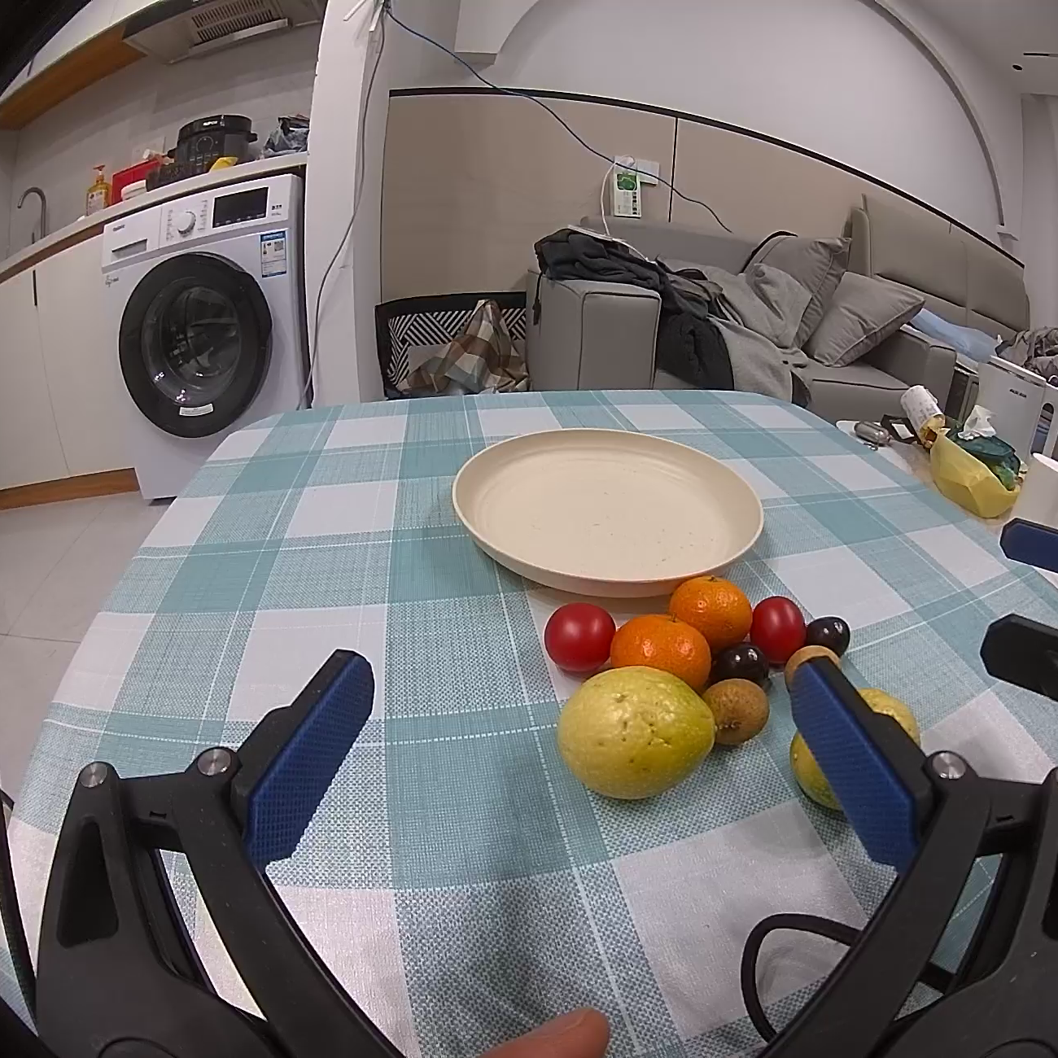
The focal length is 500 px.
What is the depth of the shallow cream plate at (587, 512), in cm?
30.7
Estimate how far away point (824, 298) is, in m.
1.641
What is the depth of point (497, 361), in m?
1.861
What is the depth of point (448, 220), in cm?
163.5
